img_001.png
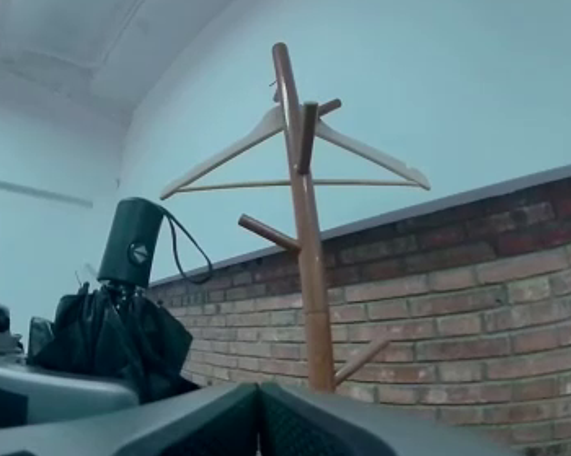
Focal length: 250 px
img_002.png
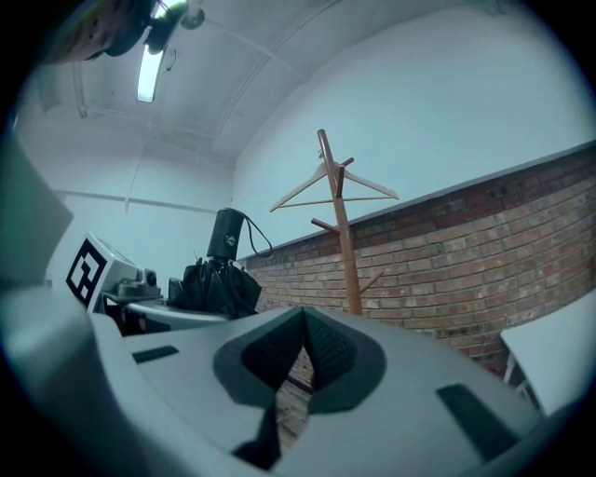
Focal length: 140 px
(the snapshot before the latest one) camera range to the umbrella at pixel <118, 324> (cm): 10
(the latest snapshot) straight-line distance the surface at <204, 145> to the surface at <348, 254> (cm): 264
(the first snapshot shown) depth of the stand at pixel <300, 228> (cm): 32
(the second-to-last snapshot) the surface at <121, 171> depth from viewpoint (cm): 188
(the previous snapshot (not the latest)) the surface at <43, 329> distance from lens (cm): 9
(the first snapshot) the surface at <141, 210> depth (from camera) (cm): 14
